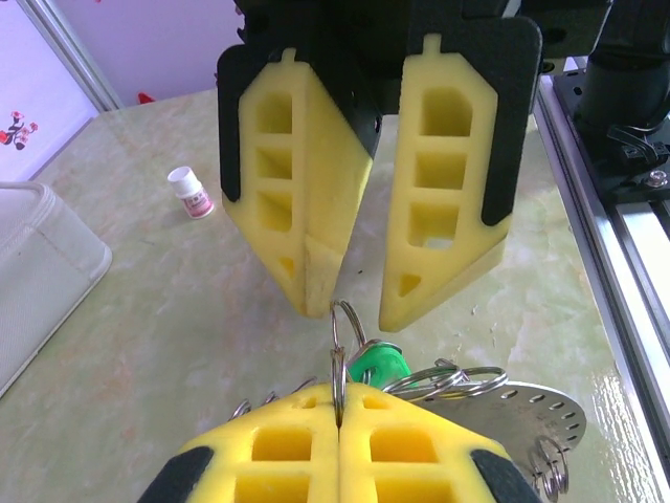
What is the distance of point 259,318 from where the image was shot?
1.070ft

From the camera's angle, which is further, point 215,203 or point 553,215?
point 215,203

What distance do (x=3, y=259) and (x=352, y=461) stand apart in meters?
0.385

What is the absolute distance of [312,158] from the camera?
0.104 meters

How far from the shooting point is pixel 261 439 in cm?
7.1

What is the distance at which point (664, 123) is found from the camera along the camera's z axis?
339mm

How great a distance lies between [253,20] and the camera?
0.342 feet

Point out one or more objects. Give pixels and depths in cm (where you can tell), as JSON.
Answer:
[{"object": "green key", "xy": [375, 365]}, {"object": "table", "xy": [157, 346], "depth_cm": 33.4}, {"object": "keyring", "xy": [337, 377]}, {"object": "perforated strip", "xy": [534, 414]}]

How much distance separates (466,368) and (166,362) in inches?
8.79

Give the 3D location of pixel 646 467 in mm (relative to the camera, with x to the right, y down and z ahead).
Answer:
(152, 106, 199)

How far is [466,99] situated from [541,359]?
0.213 meters

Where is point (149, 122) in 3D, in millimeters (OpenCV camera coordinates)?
(-304, -211, 668)

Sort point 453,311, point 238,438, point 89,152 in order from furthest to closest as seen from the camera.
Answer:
point 89,152, point 453,311, point 238,438

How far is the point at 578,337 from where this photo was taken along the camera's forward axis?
0.820 feet

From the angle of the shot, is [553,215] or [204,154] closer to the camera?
[553,215]

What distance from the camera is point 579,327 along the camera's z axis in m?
0.254

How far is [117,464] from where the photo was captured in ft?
0.892

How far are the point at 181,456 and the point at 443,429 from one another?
0.140 ft
